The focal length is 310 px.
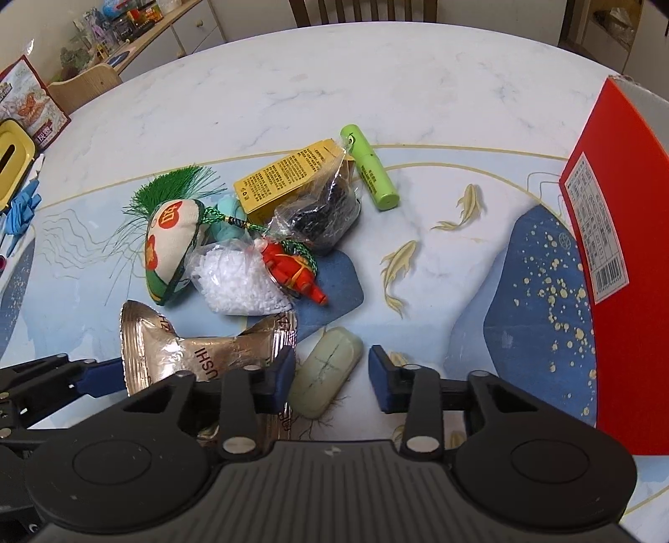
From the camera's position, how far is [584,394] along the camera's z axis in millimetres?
137

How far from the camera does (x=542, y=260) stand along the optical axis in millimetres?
177

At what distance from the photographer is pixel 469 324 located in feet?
0.559

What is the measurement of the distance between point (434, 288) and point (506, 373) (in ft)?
0.223

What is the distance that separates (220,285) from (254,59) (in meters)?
0.352

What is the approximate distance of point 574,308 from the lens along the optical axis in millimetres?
160

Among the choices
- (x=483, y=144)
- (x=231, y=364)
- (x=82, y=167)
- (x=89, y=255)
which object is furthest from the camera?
(x=82, y=167)

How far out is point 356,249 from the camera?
201mm

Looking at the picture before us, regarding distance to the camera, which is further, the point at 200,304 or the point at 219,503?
the point at 200,304

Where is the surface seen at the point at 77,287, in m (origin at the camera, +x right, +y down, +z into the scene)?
(-0.251, 0.009, 0.234)

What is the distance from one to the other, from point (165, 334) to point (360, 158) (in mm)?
171

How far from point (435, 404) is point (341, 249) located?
142 millimetres

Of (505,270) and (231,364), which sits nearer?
(231,364)

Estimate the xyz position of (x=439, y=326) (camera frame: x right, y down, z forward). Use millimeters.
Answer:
(63, 28, 173)

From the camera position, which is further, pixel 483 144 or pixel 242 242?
pixel 483 144

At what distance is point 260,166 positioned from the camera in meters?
0.247

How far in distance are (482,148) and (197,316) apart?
25.6 centimetres

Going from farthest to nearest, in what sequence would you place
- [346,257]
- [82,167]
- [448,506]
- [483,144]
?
[82,167] → [483,144] → [346,257] → [448,506]

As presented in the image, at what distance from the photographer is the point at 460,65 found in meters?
0.277

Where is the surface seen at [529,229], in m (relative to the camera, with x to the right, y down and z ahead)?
(0.139, -0.035, 0.188)

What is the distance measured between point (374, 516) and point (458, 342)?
145 millimetres

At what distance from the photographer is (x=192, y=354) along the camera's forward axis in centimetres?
12.9

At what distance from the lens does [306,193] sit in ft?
0.595
